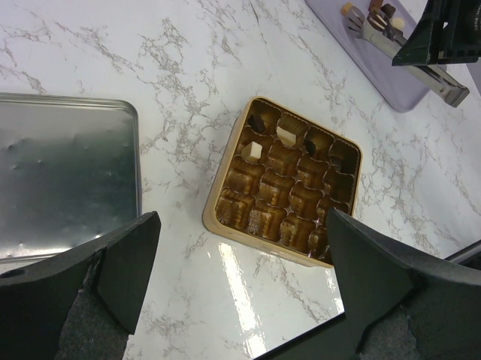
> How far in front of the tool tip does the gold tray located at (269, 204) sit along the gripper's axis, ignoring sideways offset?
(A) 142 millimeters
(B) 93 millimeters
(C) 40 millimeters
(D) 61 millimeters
(A)
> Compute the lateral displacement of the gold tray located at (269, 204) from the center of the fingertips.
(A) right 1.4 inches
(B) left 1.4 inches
(A)
